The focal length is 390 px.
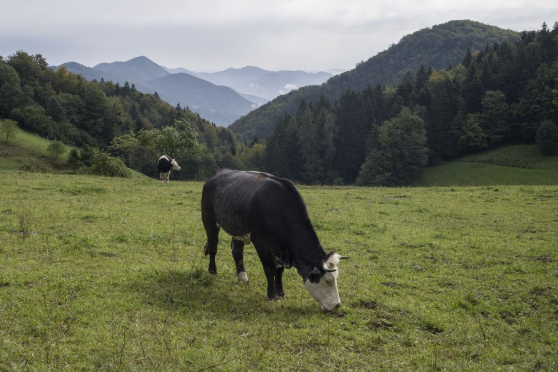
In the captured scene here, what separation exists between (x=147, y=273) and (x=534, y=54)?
299 ft

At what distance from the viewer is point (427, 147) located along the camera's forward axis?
75812 mm

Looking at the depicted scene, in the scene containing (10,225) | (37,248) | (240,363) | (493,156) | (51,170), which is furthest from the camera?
(493,156)

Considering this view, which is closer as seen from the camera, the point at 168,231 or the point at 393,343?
the point at 393,343

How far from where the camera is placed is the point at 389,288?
29.0 ft

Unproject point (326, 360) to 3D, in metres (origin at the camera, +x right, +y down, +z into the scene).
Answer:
(0.68, 2.52, 5.59)

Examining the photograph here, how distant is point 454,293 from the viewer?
853cm

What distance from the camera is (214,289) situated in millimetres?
8445

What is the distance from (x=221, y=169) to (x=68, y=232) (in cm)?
540

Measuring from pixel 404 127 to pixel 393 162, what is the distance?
7448 millimetres

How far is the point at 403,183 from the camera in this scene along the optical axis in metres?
75.4

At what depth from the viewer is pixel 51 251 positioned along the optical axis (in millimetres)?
9922

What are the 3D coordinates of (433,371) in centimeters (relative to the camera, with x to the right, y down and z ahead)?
(213, 256, 535)

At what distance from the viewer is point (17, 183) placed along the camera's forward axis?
21.7 m

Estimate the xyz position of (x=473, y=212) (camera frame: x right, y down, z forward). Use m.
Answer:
(9.23, 1.24, 18.42)

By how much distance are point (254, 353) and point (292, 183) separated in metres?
3.60

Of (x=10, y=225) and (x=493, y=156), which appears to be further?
(x=493, y=156)

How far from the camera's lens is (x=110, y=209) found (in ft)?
53.7

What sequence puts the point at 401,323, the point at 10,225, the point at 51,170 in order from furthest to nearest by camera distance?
the point at 51,170, the point at 10,225, the point at 401,323

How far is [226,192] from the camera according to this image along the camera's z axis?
8.89 meters

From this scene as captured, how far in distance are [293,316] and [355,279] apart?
2782mm

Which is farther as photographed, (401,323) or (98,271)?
(98,271)

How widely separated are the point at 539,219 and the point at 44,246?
1811cm
